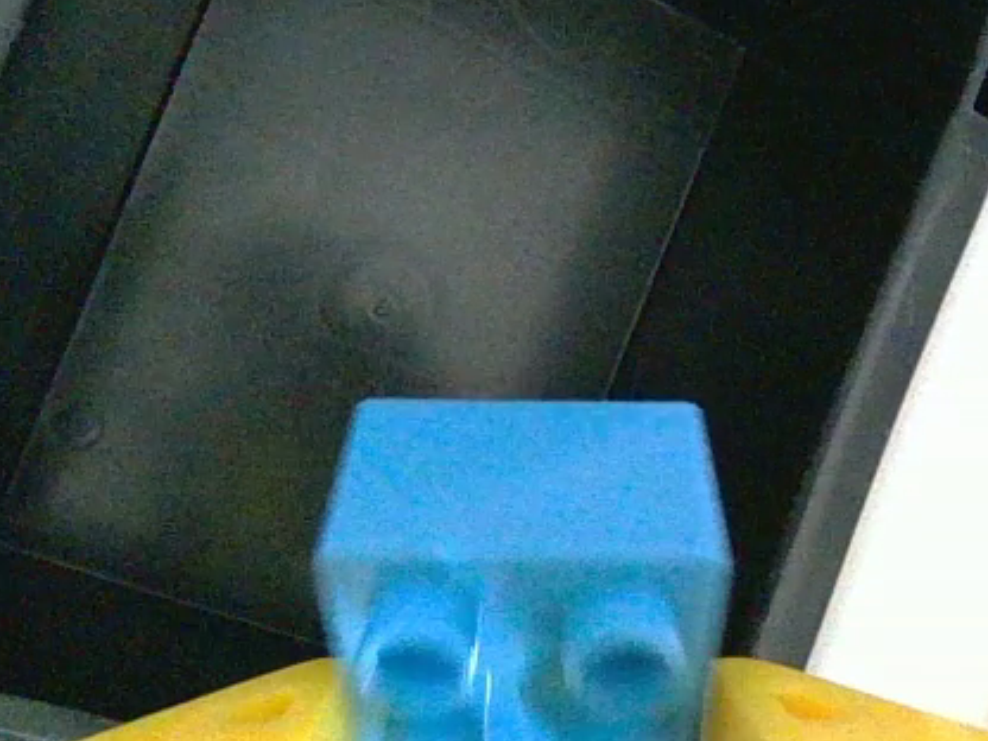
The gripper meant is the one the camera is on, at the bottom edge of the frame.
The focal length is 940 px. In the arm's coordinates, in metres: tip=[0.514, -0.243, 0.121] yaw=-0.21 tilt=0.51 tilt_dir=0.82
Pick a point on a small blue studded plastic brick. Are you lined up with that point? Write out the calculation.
Small blue studded plastic brick: at (523, 566)
Where the gripper would land: (535, 707)
Error right in the picture ≈ -0.006 m
Error up in the picture ≈ 0.020 m
Picture right, in the arm's axes = (cos(yaw), sin(yaw)) = (cos(-0.21), sin(-0.21)) = (0.978, -0.208)
Picture up, in the arm's axes = (-sin(yaw), cos(yaw)) = (0.208, 0.978)
Move = error right · picture right + error up · picture up = -0.006 · (0.978, -0.208) + 0.020 · (0.208, 0.978) = (-0.002, 0.021) m
Goal = tip + move = (0.514, -0.243) + (-0.002, 0.021) = (0.512, -0.222) m
Distance to move = √((-0.002)² + 0.021²) = 0.021 m
Lined up (within 0.02 m)? 0.021 ≥ 0.02, so no
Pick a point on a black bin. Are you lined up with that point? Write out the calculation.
Black bin: at (300, 100)
Where the gripper would land: (535, 707)
Error right in the picture ≈ -0.018 m
Error up in the picture ≈ 0.080 m
Picture right, in the arm's axes = (cos(yaw), sin(yaw)) = (cos(-0.21), sin(-0.21)) = (0.978, -0.208)
Picture up, in the arm's axes = (-sin(yaw), cos(yaw)) = (0.208, 0.978)
Move = error right · picture right + error up · picture up = -0.018 · (0.978, -0.208) + 0.080 · (0.208, 0.978) = (-0.001, 0.082) m
Goal = tip + move = (0.514, -0.243) + (-0.001, 0.082) = (0.513, -0.161) m
Distance to move = √((-0.001)² + 0.082²) = 0.082 m
Lined up (within 0.02 m)? 0.082 ≥ 0.02, so no
